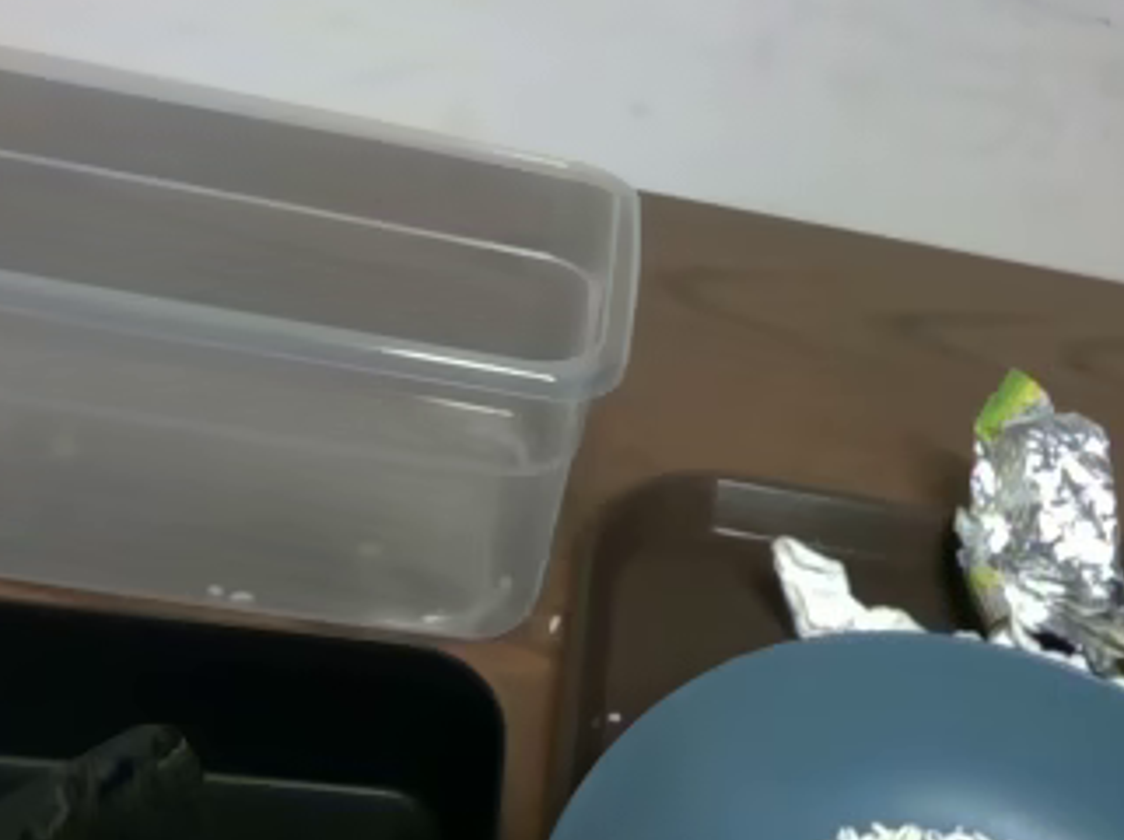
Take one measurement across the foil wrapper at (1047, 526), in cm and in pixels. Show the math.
True size: about 5.2 cm
Edge pixels: (959, 552), (1114, 508)
Size in pixels = sqrt((1114 - 959)^2 + (552 - 508)^2) = 161 px
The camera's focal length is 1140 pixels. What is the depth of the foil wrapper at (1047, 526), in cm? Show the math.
Depth = focal length * true size / size in pixels = 1140 * 5.2 / 161 = 36.8 cm
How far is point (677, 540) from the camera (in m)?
0.38
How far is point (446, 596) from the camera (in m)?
0.31
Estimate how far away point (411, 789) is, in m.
0.27
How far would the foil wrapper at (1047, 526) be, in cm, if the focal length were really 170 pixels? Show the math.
Depth = focal length * true size / size in pixels = 170 * 5.2 / 161 = 5.5 cm
